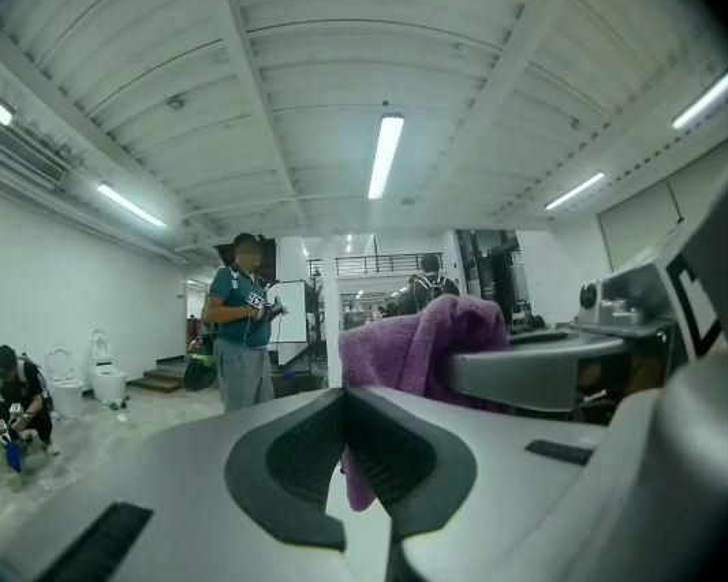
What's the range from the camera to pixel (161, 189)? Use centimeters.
Approximately 158.6 centimeters.

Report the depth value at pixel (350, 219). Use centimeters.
Approximately 332.2 centimeters.

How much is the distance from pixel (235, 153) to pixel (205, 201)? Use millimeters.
Approximately 1069 millimeters.

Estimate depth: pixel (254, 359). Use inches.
Approximately 45.6 inches.

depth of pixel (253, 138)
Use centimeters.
Approximately 145.6 centimeters.

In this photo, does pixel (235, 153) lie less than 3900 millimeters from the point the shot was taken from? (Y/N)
Y.

